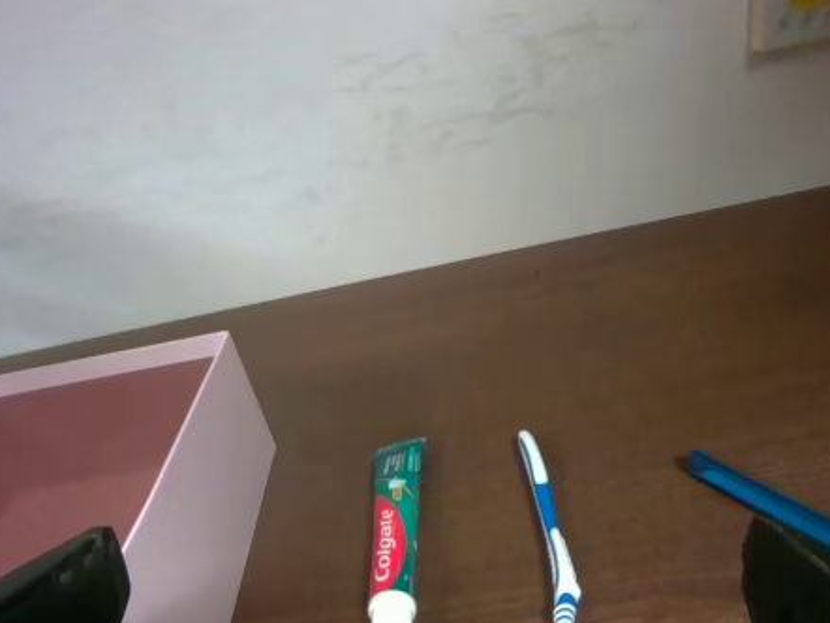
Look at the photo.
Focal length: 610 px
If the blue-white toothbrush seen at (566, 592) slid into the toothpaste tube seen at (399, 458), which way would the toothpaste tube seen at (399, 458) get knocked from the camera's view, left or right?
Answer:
Left
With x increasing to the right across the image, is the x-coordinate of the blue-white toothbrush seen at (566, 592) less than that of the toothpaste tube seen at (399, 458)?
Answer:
No
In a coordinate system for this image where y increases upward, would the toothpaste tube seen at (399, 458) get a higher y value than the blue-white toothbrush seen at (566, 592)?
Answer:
Yes
